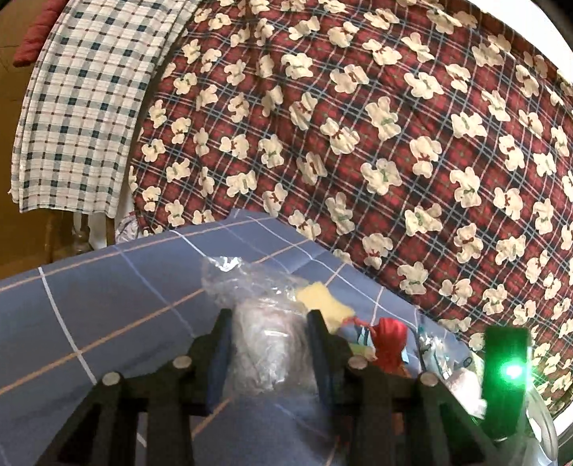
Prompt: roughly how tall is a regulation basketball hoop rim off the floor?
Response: The rim is 10 feet, or about 3.05 m, above the floor.

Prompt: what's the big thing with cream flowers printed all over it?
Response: It looks like a padded quilt or comforter with a dark plaid background.

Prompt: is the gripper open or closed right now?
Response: I can't tell for sure, since the dark gripper parts at the bottom overlap the items behind them.

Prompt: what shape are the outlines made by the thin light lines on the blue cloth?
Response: The crossing lines make large four-sided boxes.

Prompt: Give me the depth of the red quilt at (356, 122). In inches, please. Round it. Tell me briefly.
Response: The red quilt at (356, 122) sits 16 inches from the camera.

Prompt: Need depth of the spot at (426, 369) from the camera. In inches, please. Round it. Tell me briefly.
Response: The spot at (426, 369) is at a depth of 10 inches.

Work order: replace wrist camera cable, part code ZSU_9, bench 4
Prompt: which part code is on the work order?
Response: The part code is ZSU_9.

